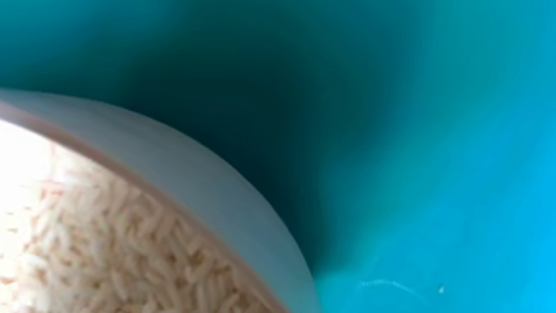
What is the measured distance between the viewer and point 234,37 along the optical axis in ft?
0.322

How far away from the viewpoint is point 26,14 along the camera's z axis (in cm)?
9.9

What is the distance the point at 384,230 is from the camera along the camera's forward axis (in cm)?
11.0

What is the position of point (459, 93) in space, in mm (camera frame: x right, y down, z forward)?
(37, -13, 99)

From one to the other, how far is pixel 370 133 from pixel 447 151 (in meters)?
0.017

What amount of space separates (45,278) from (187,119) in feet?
0.132

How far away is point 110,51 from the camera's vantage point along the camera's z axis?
0.328 ft

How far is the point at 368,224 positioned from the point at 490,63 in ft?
0.139

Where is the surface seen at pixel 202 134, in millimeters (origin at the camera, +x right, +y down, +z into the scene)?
(-15, -4, 104)

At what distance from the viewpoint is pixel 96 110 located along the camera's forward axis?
9.8 cm

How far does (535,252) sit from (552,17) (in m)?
0.053

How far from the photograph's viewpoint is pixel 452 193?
10.6cm

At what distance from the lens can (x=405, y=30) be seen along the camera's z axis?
0.315ft

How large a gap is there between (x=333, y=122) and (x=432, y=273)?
0.143 feet

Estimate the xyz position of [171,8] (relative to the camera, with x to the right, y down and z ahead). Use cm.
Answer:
(-1.9, -2.7, 9.7)

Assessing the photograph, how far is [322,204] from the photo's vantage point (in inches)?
4.27

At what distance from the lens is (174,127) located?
0.341 feet

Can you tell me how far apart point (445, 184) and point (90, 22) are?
3.05 inches
